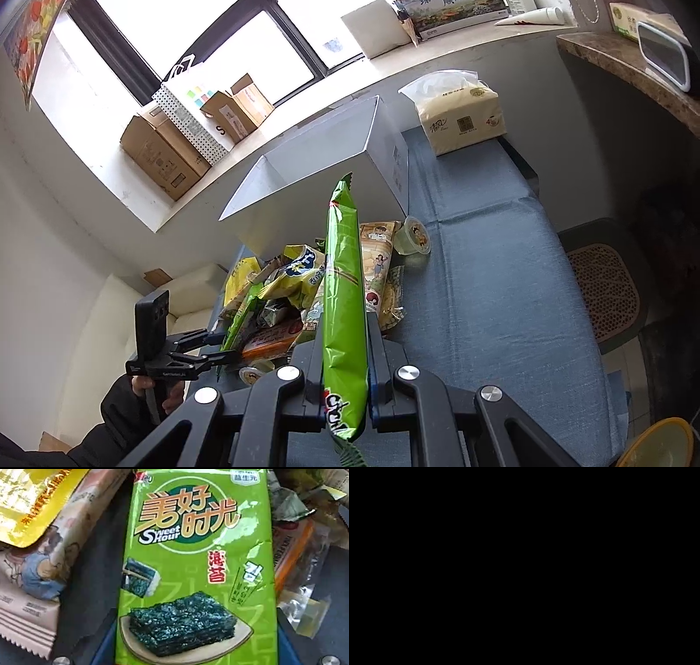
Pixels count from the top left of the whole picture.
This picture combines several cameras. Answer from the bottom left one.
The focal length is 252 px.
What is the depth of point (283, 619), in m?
0.10
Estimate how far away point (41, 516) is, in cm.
10.2
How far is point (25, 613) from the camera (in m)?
0.08
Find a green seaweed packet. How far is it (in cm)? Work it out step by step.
Location: (197, 591)
Endpoints: (119, 594), (275, 594)
Apparent size = 275 - 119 = 156 px
Actual size ~ 6.7 cm
Depth = focal length * actual size / apparent size = 252 * 6.7 / 156 = 10.8 cm
